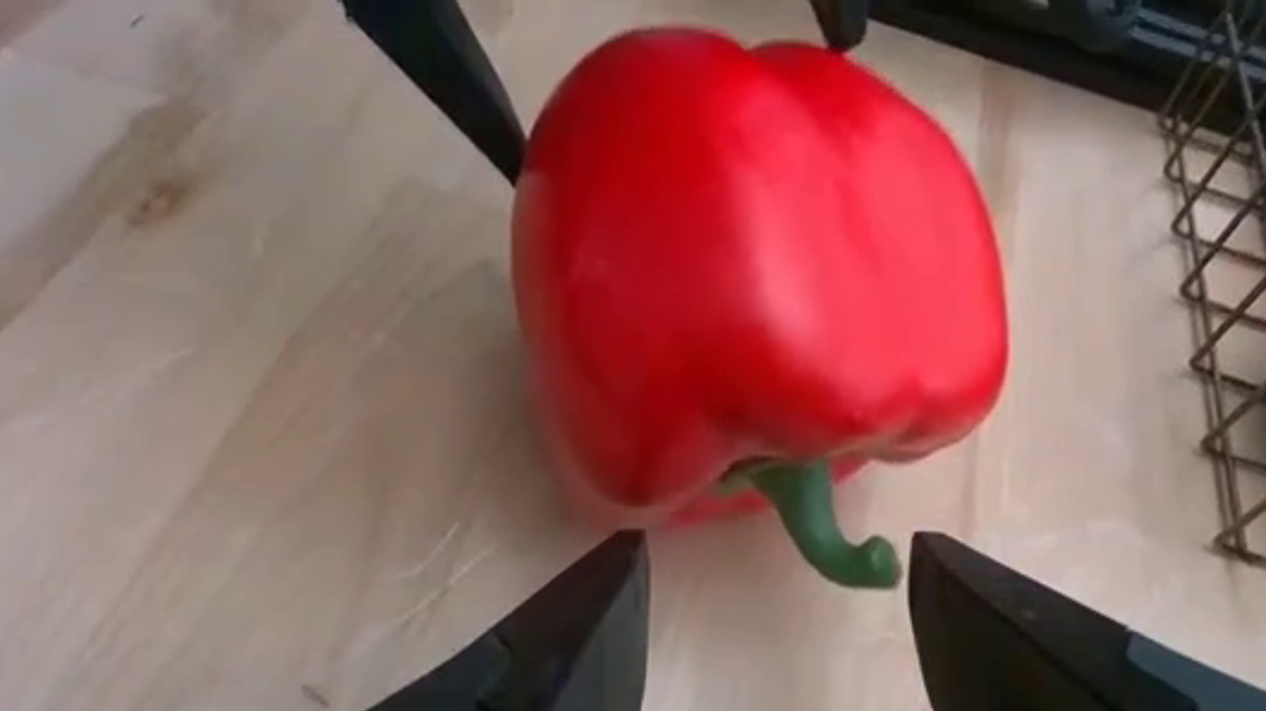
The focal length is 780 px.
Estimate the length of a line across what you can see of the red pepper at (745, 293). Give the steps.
Actual size ≈ 7.0 cm
Endpoints: (514, 235), (1006, 359)
Apparent size = sqrt((1006 - 514)^2 + (359 - 235)^2) = 507 px
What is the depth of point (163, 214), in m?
0.161
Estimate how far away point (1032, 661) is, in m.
0.072
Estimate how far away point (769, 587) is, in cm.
14.5
